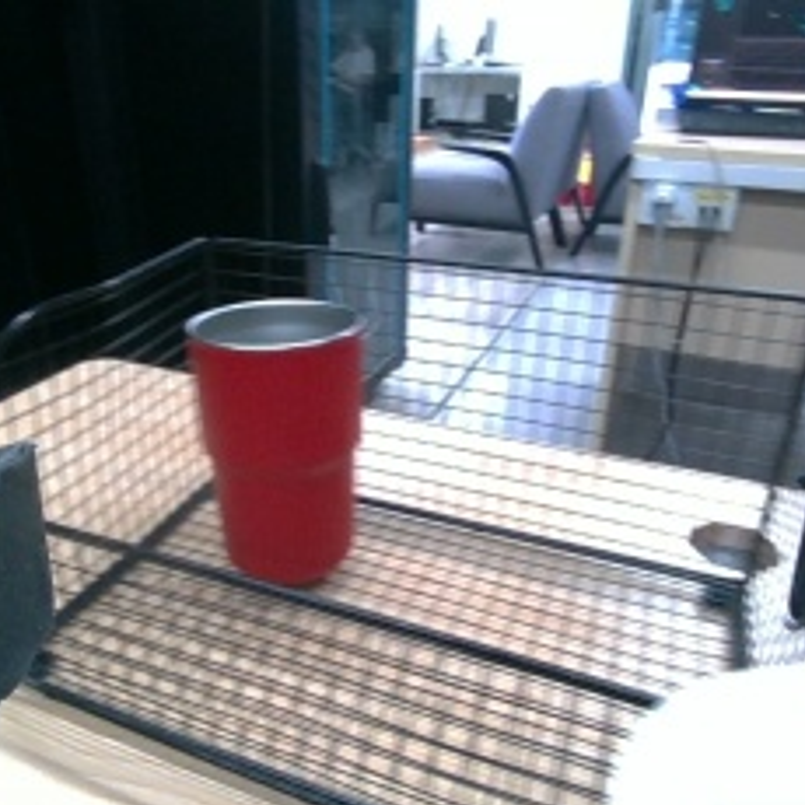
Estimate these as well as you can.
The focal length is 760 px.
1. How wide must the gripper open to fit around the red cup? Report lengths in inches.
2.8
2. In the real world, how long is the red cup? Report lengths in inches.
5.8
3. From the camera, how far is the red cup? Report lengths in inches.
14.6
